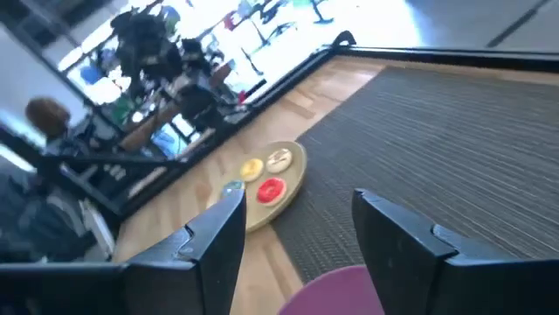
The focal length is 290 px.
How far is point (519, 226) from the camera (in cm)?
23.6
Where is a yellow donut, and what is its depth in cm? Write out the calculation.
Position in the image: (253, 166)
Endpoints: (242, 179), (261, 160)
Size in pixels = sqrt((261 - 242)^2 + (179 - 160)^2) = 27 px
Real size: about 4.8 cm
Distance = focal length * real size / size in pixels = 290 * 4.8 / 27 = 51.6 cm
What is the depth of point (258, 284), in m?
0.344
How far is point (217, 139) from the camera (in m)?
0.750
